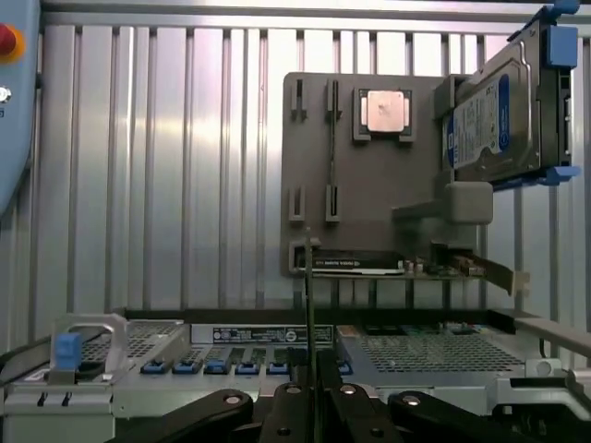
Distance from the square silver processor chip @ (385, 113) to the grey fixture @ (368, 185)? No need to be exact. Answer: The real-world distance between the grey fixture @ (368, 185) and the square silver processor chip @ (385, 113) is approximately 76 mm.
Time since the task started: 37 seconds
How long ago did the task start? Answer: The task started 37 seconds ago.
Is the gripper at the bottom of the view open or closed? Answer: Closed
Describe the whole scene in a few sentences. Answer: A dark gripper at the bottom of the view holds a thin, upright board in front of a grooved metal surface. A grey plate on that surface holds computer parts, including a square silver chip and a hard drive with blue brackets. Below it is an open metal computer chassis with perforated panels and blue tabs, and part of a light blue device with a red button shows at the upper left.
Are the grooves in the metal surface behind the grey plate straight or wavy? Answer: Straight
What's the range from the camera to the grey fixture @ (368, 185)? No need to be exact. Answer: Along the camera's viewing axis, the grey fixture @ (368, 185) is 381 mm out.
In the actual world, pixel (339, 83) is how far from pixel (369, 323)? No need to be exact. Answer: Taking depth into account, pixel (339, 83) and pixel (369, 323) are 250 mm apart.
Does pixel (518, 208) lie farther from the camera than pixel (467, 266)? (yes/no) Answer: Yes.
